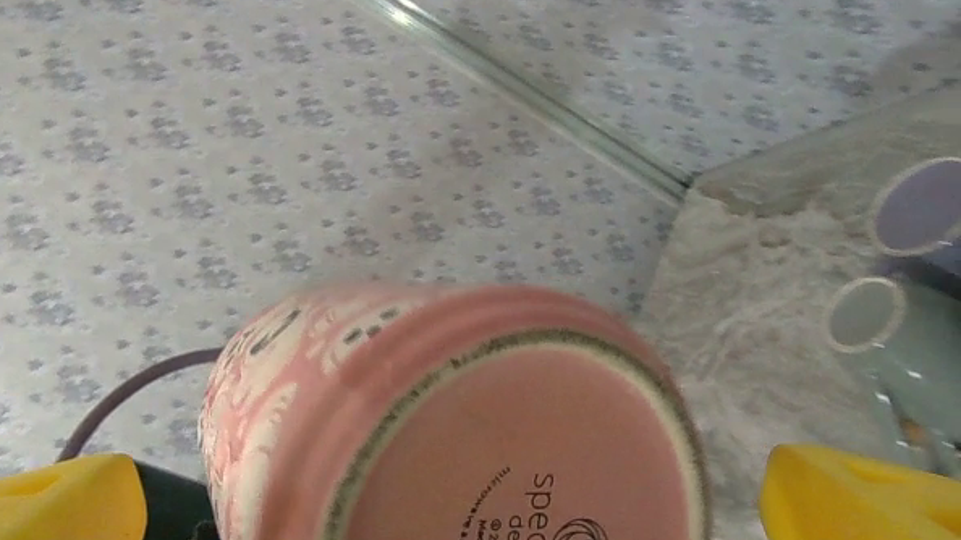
(1) What's the horizontal offset of the mug at (431, 455) from the tool tip in this view (cm)? Use signs: + is left.
Solution: 0.3
(2) Seen from my wrist camera, is the mug at (431, 455) above or below my line, and how far (cm)? Count up as positive.
Solution: 0.5
